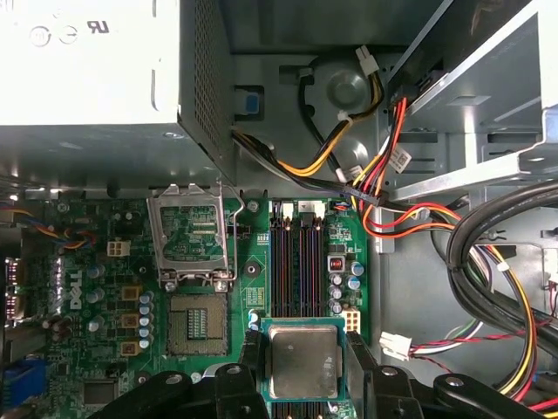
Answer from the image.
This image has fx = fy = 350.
depth from camera for the grey power-supply box
(Unit: cm) Answer: Roughly 10.0cm
For my lab report, what is the width of the bare cpu socket, in cm? Answer: Roughly 3.9cm
